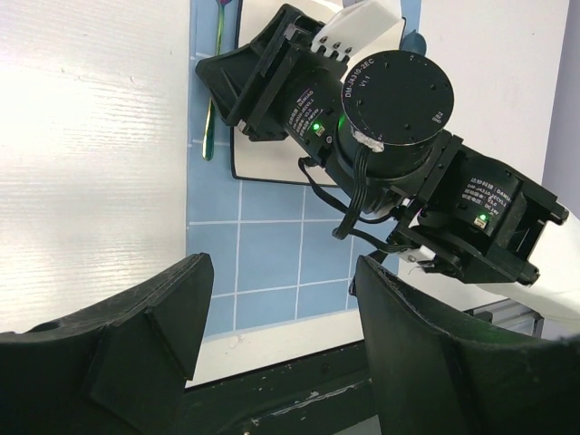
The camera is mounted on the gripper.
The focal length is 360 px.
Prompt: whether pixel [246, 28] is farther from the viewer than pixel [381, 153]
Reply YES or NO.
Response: YES

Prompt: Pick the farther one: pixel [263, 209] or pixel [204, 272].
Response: pixel [263, 209]

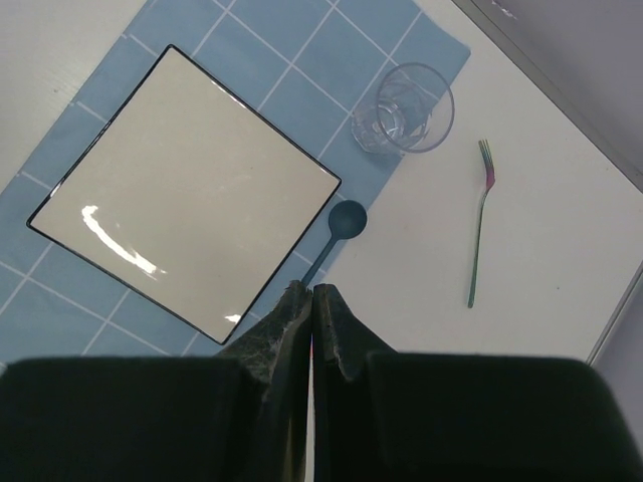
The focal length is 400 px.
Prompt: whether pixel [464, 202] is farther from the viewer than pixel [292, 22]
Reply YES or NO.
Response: YES

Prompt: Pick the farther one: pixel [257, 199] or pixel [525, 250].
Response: pixel [525, 250]

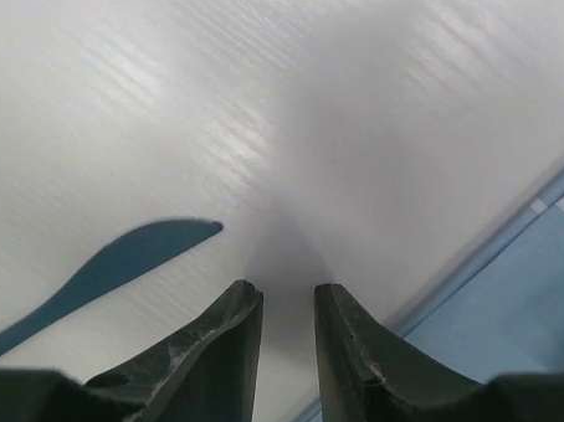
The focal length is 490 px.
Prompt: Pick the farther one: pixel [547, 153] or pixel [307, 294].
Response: pixel [307, 294]

